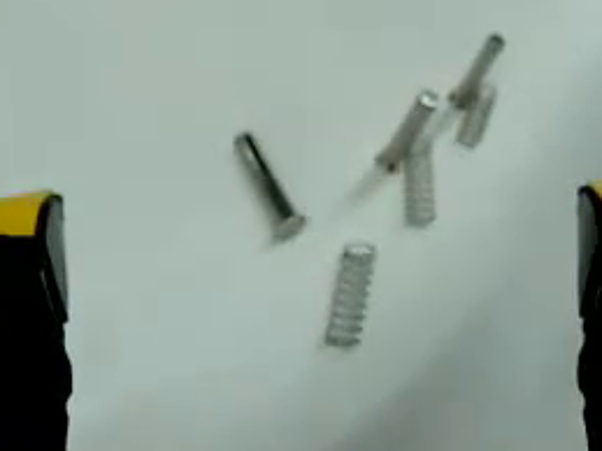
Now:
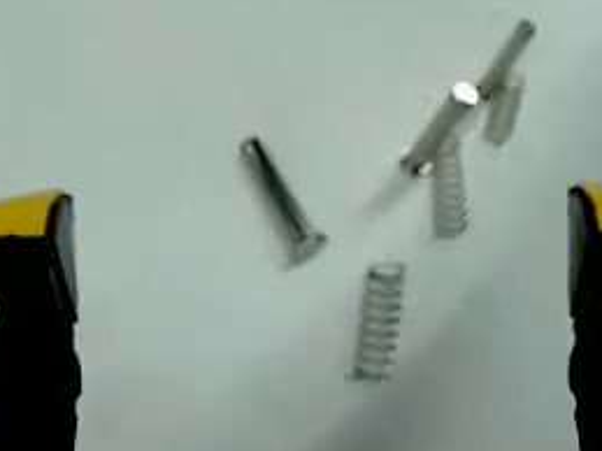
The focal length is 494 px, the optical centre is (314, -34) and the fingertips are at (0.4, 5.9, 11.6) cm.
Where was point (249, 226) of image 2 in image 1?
[241, 211]
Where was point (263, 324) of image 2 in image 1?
[249, 293]
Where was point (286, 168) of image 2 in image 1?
[275, 159]
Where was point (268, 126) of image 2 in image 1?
[259, 123]
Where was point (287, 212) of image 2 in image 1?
[274, 196]
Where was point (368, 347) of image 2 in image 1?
[339, 316]
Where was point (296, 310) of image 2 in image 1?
[278, 283]
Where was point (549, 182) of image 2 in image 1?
[519, 182]
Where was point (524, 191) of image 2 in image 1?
[496, 188]
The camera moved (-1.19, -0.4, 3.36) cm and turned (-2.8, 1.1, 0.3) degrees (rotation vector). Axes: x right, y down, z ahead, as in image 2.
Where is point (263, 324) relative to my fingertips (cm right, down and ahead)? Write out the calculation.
In image 1: (249, 293)
Lens distortion: too large to triangulate
Estimated depth ≈ 15.2 cm
Right of the camera ≈ -1.9 cm
Down from the camera ≈ 13.7 cm
From the fingertips = (right, down, depth) - fingertips = (-1.9, 13.7, 15.2) - (0.4, 5.9, 11.6) = (-2.3, 7.8, 3.6) cm
Would closing now pinch that exact spot? no
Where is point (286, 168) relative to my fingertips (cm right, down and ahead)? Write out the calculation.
In image 1: (275, 159)
Lens distortion: noticeable, but triangulation still works here
With the camera's turn undone = (275, 159) rotated by (2.8, -1.1, -0.3) degrees = (267, 132)
Shift in y = 132 - 168 = -36 px
Pixels from centre = 132 - (-34) = 166 px
Depth = (focal length · move down - pixels from centre · move ahead) / shift = (494 · (-0.4) - 166 · 3.36) / (-36) = (-197.6 - 557.76) / (-36) = -755.36 / (-36) = 21.0 cm
Right of the camera ≈ -1.3 cm
Down from the camera ≈ 9.1 cm
From the fingertips = (right, down, depth) - fingertips = (-1.3, 9.1, 21.0) - (0.4, 5.9, 11.6) = (-1.7, 3.2, 9.4) cm
Would closing now pinch that exact spot? no
